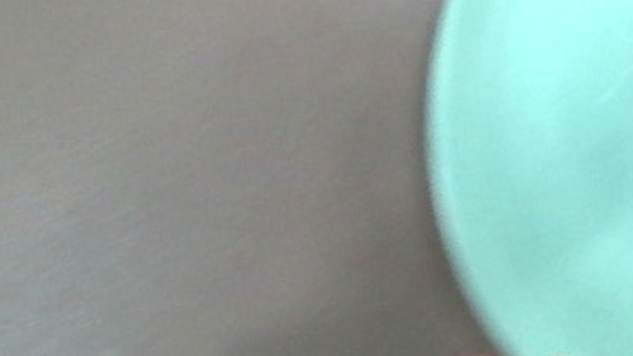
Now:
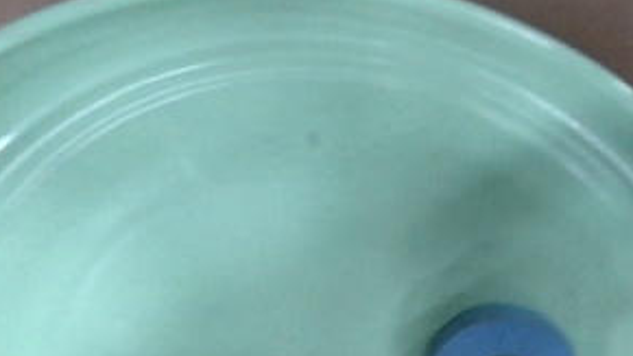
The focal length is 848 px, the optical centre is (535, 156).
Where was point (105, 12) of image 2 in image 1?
out of view
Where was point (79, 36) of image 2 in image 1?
out of view
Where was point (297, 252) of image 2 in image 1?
out of view
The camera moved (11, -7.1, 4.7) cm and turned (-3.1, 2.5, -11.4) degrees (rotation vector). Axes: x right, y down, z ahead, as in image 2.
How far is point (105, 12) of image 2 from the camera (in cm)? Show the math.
In image 1: out of view, so can't triangulate
Depth by eye ≈ 13.4 cm
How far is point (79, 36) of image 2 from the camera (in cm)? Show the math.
In image 1: out of view, so can't triangulate
Depth by eye ≈ 14.1 cm
